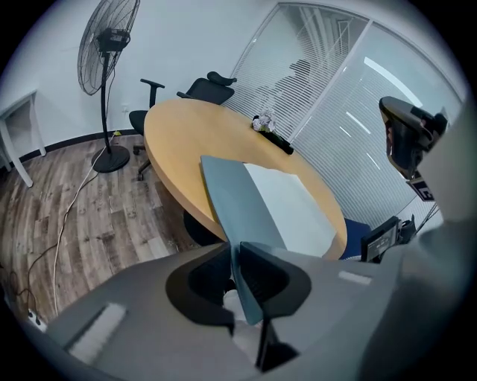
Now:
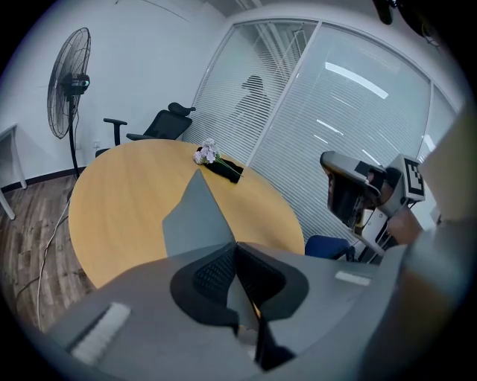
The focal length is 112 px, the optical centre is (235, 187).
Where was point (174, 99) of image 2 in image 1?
[211, 69]
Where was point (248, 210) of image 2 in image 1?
[305, 179]
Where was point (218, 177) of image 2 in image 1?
[274, 147]
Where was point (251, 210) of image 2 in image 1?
[307, 180]
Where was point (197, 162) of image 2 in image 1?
[255, 129]
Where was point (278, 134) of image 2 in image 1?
[321, 119]
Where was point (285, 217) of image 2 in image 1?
[326, 194]
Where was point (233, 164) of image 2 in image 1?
[283, 139]
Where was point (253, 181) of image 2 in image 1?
[297, 158]
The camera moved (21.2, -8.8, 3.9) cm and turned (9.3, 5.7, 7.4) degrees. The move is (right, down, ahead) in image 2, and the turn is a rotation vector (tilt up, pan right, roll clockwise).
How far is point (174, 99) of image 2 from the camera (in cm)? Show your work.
In image 1: (211, 69)
Lens distortion: too large to triangulate
Estimated depth ~ 110.5 cm
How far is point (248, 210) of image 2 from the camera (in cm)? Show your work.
In image 1: (305, 179)
Lens distortion: too large to triangulate
Estimated depth ~ 44.1 cm
